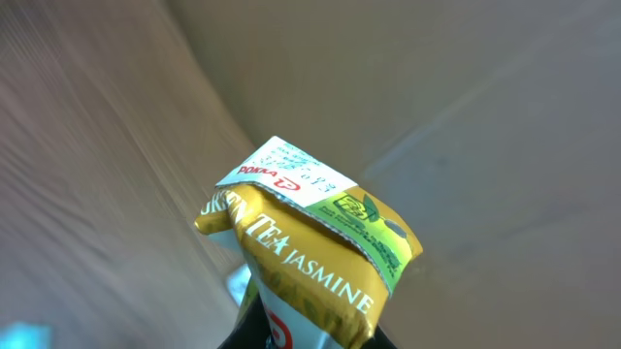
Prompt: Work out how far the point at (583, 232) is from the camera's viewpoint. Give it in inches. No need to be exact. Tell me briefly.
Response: About 12 inches.

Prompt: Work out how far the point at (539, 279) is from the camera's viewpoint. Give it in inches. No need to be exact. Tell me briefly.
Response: About 13 inches.

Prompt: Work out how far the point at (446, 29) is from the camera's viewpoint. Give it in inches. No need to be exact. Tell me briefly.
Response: About 12 inches.

